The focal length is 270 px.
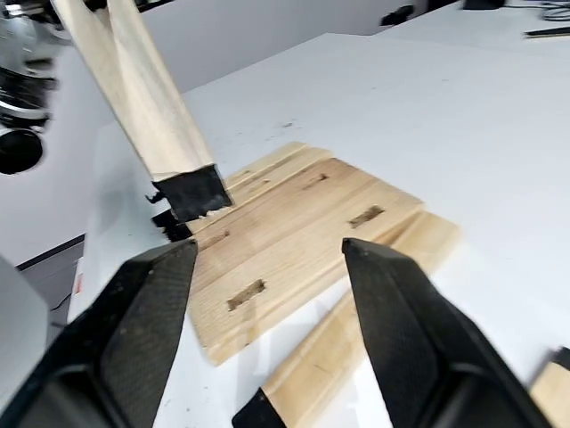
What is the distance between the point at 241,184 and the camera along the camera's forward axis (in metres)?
0.358

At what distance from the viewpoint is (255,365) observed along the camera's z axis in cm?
20.1

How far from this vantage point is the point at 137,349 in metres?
0.062

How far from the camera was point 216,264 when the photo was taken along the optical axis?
10.37 inches

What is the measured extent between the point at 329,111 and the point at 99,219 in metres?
0.422

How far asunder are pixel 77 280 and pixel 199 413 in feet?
0.844

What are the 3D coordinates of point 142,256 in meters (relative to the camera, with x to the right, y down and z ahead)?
(-0.039, 0.008, 0.077)

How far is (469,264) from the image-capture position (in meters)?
0.225

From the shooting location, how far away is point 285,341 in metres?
0.210

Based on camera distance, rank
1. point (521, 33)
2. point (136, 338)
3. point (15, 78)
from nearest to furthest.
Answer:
point (136, 338), point (15, 78), point (521, 33)

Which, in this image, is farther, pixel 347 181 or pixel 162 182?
pixel 347 181

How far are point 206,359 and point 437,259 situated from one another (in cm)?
20.2

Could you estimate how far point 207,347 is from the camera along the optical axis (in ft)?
0.679

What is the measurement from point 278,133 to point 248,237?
0.881 ft

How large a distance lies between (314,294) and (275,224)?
86mm

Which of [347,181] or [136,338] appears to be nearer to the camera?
[136,338]

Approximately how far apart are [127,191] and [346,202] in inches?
14.94

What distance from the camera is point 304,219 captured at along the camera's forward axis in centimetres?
27.3

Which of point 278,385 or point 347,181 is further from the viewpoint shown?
point 347,181

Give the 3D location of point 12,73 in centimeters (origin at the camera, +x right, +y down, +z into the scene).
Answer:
(-26.2, -15.2, 25.5)

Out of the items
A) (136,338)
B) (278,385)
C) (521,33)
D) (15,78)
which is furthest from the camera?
(521,33)

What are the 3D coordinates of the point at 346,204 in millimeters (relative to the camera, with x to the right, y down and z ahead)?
(65, -25, 271)

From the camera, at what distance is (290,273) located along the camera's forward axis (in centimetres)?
22.9
